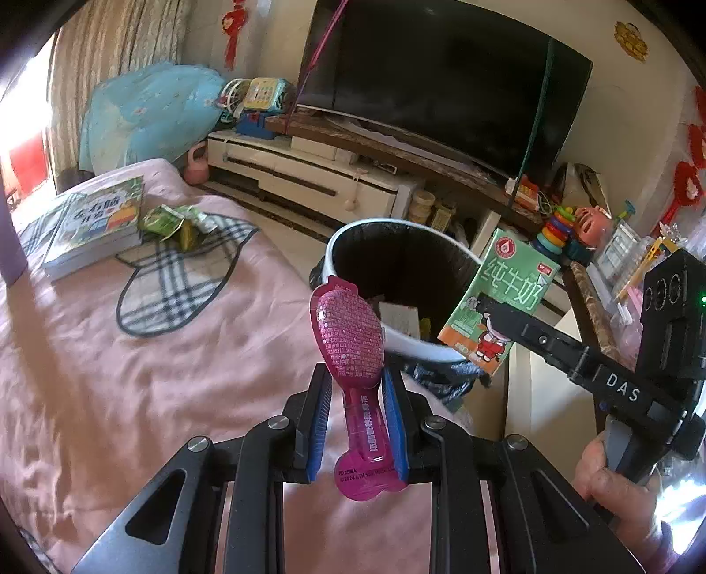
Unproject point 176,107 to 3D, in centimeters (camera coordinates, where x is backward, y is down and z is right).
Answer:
(-90.8, -98.3, -90.9)

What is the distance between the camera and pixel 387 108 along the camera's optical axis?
911 millimetres

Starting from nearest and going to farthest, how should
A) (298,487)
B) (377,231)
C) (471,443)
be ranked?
(471,443)
(298,487)
(377,231)

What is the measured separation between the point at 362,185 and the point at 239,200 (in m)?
0.636

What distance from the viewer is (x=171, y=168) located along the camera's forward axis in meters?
0.399

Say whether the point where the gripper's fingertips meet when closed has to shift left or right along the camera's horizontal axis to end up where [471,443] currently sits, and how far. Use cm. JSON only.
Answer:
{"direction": "right", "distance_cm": 3.5}

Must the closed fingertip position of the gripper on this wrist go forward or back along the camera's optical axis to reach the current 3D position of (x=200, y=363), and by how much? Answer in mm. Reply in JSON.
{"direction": "forward", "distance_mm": 40}

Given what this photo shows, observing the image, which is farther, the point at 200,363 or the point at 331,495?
the point at 200,363

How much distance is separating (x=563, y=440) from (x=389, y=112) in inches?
50.21

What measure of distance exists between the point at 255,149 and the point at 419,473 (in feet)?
4.305

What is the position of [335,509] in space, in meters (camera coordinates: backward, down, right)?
(-0.123, 0.120, -0.011)

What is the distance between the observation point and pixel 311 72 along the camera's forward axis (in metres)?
0.889

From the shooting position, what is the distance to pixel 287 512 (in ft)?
0.385

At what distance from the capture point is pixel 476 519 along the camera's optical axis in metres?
0.042

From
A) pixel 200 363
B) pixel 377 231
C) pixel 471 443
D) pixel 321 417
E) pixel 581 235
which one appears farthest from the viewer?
pixel 581 235

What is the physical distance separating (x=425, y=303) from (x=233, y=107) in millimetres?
1445

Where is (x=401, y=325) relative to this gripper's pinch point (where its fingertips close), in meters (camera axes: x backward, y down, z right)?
(-0.135, -0.010, 0.046)

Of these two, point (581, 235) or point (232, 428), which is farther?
point (581, 235)

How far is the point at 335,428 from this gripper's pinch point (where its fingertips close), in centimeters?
5.6

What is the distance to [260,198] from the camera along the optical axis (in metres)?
1.204

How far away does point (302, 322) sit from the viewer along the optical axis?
207 mm

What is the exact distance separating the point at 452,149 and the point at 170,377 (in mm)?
1099

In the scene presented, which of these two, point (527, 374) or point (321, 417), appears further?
point (527, 374)

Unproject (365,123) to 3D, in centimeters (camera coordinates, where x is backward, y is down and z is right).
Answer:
(-98.9, -75.1, 4.4)

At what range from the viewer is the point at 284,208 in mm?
1190

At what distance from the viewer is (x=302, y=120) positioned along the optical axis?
0.990 m

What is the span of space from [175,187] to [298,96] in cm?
93.0
